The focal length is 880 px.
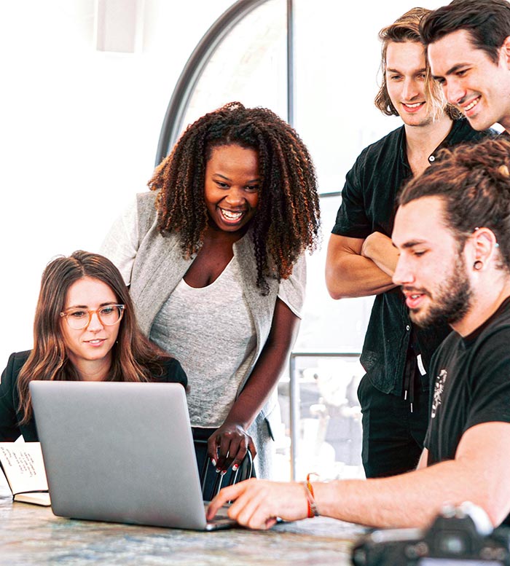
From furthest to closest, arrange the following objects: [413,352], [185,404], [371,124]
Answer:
[371,124]
[413,352]
[185,404]

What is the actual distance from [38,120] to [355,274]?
9.80ft

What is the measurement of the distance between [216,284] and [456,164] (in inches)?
36.1

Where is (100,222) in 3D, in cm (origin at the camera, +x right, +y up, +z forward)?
(-84, 33, 479)

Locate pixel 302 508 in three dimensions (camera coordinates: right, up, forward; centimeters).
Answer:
(8, -36, 139)

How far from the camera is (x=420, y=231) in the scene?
151 cm

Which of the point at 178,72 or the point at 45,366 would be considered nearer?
the point at 45,366

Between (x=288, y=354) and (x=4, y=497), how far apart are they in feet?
2.77

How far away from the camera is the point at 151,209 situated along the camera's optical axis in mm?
2398

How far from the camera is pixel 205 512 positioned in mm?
1516

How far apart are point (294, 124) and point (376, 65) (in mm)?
532

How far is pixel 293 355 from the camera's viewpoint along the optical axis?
180 inches

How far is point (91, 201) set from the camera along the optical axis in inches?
188

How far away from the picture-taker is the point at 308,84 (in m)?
4.62

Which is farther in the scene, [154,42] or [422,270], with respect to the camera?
[154,42]

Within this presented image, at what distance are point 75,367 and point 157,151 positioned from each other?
9.01 feet

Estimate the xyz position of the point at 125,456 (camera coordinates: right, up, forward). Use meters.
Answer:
(-0.22, -0.30, 1.51)

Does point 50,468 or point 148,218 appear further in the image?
point 148,218

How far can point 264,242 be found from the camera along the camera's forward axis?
2342 mm

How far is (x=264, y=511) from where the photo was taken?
1.41 meters

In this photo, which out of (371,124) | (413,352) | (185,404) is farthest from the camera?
(371,124)

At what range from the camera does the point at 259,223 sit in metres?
2.31

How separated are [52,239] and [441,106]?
3.03m
